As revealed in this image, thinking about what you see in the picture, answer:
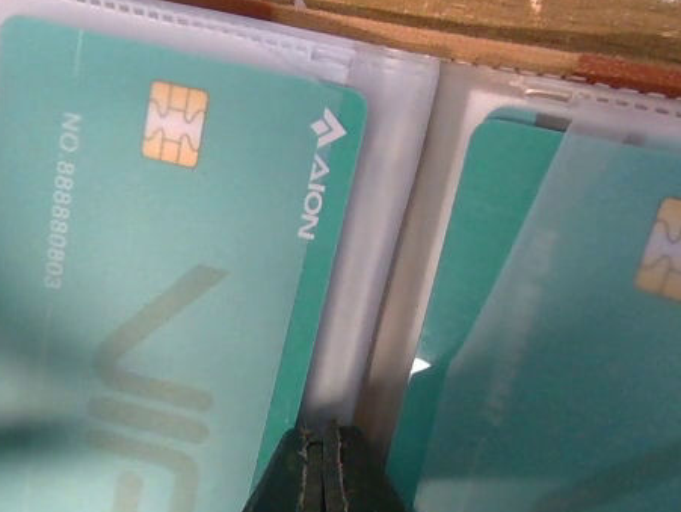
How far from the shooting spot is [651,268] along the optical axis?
6.8cm

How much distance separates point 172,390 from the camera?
9.1cm

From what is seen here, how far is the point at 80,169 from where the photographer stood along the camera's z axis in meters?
0.085

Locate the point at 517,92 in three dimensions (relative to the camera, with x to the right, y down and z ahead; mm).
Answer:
(22, -20, 75)

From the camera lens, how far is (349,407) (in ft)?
0.294

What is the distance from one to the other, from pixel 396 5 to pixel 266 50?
0.021 meters

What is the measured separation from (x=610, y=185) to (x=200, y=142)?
5.3 centimetres

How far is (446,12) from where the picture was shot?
0.084m

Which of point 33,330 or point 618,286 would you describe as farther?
point 33,330

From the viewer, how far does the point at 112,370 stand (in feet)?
0.300

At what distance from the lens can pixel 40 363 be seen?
0.302 feet

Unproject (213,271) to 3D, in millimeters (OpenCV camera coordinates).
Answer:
(-19, 2, 86)

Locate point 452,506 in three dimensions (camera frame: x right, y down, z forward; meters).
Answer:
(0.015, 0.035, 0.082)

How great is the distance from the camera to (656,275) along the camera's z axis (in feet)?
0.224

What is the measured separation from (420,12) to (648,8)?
0.097ft

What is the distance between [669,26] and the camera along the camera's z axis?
0.250ft

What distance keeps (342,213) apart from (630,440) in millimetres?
46

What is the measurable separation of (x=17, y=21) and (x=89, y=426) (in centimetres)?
6.2
